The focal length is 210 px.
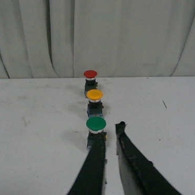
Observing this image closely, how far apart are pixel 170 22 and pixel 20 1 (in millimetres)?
427

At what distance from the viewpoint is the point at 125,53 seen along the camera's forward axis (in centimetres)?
65.8

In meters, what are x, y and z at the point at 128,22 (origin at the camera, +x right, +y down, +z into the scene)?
(0.090, -0.218, 0.597)

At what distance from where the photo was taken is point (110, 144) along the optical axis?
45.7 centimetres

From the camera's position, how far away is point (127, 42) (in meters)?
0.636

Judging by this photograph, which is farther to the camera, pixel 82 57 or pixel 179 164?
pixel 82 57

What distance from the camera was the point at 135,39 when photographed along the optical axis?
2.068 feet

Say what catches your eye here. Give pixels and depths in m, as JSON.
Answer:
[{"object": "green button", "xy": [95, 130], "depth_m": 0.385}]

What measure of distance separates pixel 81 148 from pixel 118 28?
364mm

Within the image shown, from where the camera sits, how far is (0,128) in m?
0.496

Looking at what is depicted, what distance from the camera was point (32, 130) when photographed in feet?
1.614

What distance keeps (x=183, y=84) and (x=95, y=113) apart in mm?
337

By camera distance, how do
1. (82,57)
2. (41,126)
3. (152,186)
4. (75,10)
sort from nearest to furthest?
(152,186)
(41,126)
(75,10)
(82,57)

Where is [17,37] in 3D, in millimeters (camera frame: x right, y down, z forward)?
(-244, -184, 611)

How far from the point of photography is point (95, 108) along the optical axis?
1.635 feet

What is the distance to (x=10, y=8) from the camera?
56.3cm

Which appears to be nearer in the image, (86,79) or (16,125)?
(16,125)

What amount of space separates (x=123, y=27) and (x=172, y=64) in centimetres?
21.1
